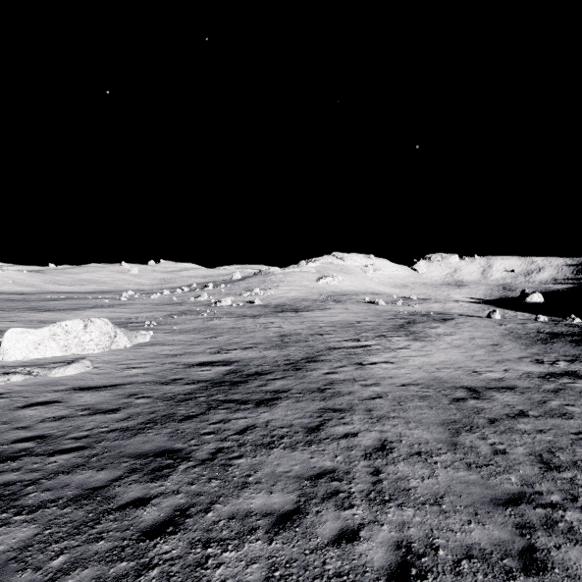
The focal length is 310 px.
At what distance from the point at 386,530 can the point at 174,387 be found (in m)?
10.9

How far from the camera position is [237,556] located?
5048 mm

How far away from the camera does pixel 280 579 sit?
15.3 ft

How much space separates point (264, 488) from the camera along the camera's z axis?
6843mm

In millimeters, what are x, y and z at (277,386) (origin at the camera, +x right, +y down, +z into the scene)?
(-616, 4426, 14425)

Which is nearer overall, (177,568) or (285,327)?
(177,568)

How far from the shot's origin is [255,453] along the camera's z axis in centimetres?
831

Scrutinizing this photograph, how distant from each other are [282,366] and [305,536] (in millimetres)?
12585

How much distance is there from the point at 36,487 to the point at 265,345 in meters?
17.2

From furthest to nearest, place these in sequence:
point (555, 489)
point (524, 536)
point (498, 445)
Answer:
point (498, 445) > point (555, 489) > point (524, 536)

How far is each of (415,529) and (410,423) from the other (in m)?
5.13

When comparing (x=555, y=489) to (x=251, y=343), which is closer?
(x=555, y=489)

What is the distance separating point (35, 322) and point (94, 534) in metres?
34.5

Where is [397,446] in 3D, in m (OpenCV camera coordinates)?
(3.07, 4.48, 8.93)

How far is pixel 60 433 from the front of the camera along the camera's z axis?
9.50 metres

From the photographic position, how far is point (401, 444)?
9.06m

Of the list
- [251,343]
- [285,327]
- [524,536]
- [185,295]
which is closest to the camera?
[524,536]

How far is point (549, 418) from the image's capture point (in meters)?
10.9

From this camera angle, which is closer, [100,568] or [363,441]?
[100,568]

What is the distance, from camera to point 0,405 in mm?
11577

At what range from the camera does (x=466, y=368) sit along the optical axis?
59.2ft

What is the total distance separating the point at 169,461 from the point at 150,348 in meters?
15.9

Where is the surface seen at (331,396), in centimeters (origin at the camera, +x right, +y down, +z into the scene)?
(170, 447, 1318)
